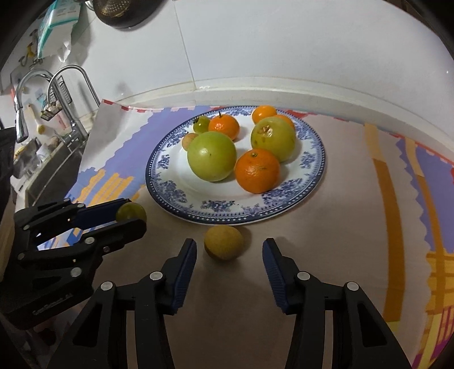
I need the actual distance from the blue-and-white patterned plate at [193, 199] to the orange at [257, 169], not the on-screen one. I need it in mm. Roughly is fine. 67 millimeters
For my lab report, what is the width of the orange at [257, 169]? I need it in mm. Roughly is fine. Approximately 40 millimeters.
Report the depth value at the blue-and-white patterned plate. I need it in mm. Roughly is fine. About 166 millimeters from the camera.
